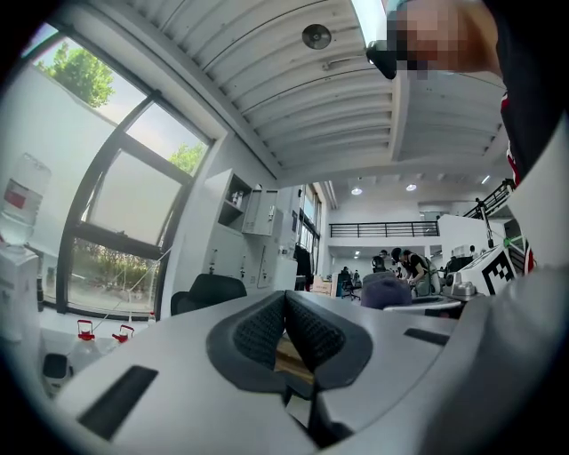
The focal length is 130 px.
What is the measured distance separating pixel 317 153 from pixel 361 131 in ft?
2.467

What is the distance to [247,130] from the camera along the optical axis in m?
1.618

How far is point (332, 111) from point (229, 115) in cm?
126.3

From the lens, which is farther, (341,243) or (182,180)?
(341,243)

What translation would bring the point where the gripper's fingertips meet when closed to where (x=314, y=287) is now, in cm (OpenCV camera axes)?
(119.0, 250.0, 500.8)

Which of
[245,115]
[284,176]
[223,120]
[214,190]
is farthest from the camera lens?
[284,176]

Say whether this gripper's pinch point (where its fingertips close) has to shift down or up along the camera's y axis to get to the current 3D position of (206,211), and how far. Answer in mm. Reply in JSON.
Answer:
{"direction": "up", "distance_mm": 161}

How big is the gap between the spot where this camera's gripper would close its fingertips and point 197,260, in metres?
0.946

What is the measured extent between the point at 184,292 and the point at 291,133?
2179mm

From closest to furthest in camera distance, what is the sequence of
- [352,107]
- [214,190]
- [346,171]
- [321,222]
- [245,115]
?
[214,190]
[352,107]
[245,115]
[346,171]
[321,222]

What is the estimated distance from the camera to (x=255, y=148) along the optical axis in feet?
6.036

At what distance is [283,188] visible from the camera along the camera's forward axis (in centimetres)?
280.8

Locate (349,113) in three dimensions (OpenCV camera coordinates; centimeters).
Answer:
(79.9, -137.3, 128.1)

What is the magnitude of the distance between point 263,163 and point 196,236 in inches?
67.61

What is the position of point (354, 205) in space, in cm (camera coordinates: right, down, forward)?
(346.6, -95.2, 625.8)

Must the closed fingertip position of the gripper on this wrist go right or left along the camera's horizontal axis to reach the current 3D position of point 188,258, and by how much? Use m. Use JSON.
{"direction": "left", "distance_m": 0.737}

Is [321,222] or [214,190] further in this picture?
[321,222]

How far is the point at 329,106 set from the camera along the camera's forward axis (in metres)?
1.259

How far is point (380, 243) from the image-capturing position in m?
5.537

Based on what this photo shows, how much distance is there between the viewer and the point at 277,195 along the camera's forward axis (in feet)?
3.903

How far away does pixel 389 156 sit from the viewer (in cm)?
157.7

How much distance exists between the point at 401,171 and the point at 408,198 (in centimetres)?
551.4

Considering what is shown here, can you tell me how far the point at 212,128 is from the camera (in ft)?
4.494

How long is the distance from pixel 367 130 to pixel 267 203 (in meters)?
1.709

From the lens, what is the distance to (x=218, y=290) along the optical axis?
2.435 ft

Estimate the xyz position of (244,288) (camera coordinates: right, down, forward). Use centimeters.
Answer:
(-26.7, 41.8, 81.7)
